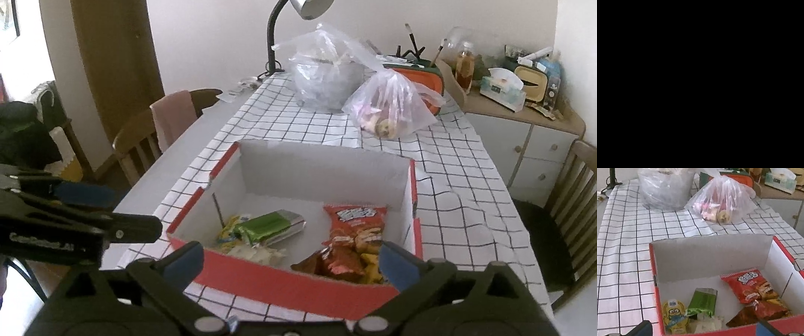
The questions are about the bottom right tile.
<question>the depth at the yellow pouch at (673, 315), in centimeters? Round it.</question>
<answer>The yellow pouch at (673, 315) sits about 38 centimeters away.</answer>
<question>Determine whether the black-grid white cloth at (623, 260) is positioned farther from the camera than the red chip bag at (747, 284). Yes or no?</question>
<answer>Yes.</answer>
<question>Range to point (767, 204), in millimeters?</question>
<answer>About 951 millimeters.</answer>
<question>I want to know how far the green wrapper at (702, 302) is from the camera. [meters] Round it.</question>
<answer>The camera is 0.36 meters from the green wrapper at (702, 302).</answer>
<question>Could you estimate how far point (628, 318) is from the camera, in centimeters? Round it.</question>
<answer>Its depth is about 37 centimeters.</answer>
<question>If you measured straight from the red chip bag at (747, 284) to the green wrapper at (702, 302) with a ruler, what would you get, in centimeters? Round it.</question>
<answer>The distance is about 12 centimeters.</answer>
